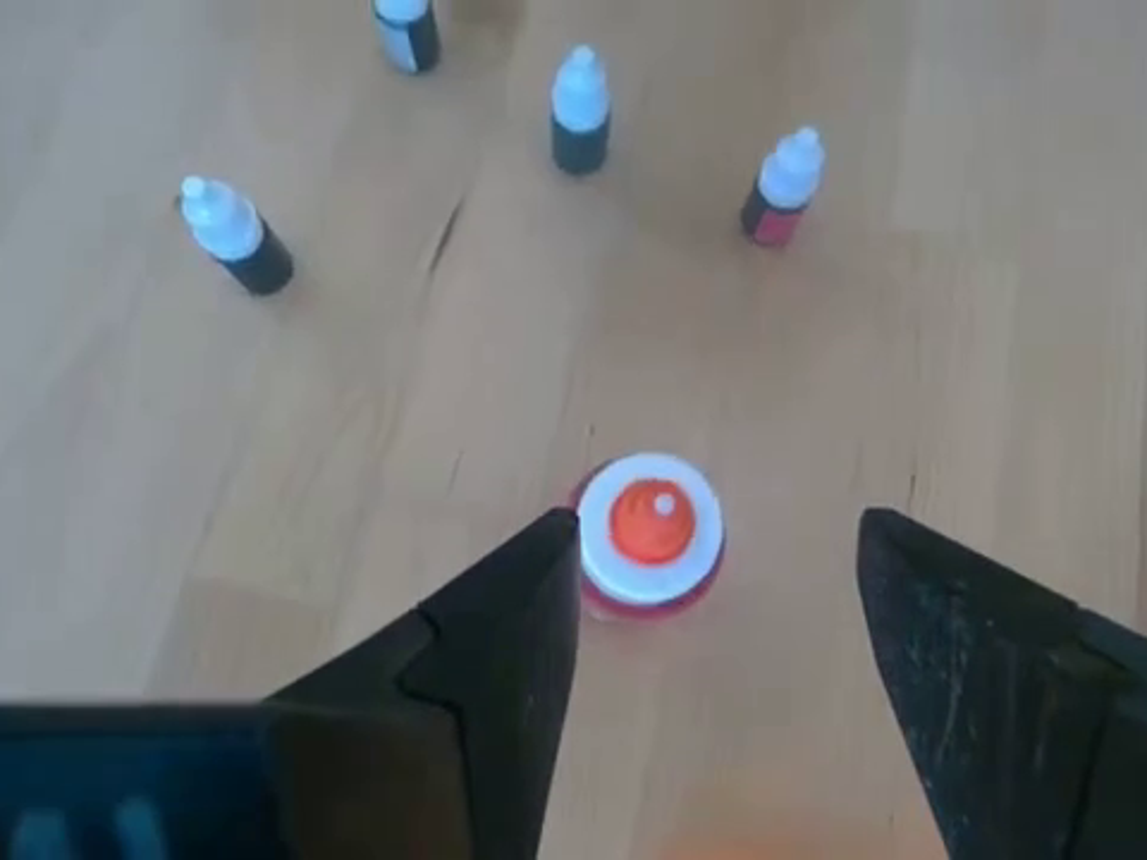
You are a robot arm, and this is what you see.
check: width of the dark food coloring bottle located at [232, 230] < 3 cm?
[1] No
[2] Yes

2

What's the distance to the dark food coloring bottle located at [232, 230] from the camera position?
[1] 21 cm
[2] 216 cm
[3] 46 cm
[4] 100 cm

1

